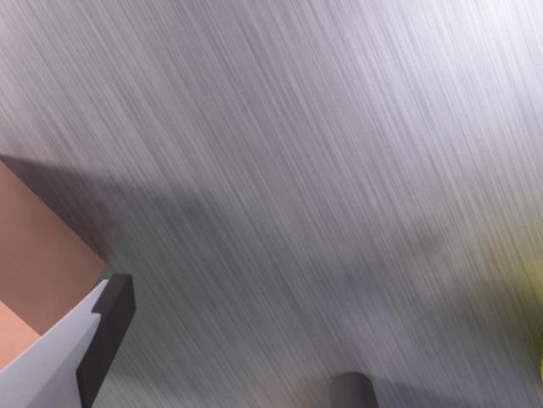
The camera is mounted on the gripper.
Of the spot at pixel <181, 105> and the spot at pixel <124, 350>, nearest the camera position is the spot at pixel <181, 105>.
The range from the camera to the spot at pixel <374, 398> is 19 centimetres.
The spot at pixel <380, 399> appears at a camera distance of 21 centimetres.
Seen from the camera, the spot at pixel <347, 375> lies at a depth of 20 centimetres.
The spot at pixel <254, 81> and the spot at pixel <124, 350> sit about 10 centimetres from each other.
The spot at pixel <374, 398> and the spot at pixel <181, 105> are 11 centimetres apart.
